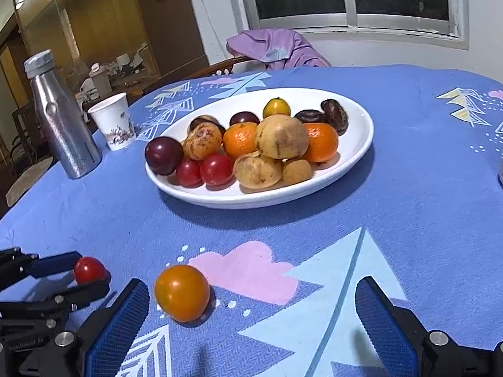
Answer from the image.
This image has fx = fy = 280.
Operator: Quick check: width of the orange fruit, in meters?
Robot: 0.04
Operator: Estimate the distance between the camera and the orange fruit. Give it in meters.
Robot: 0.17
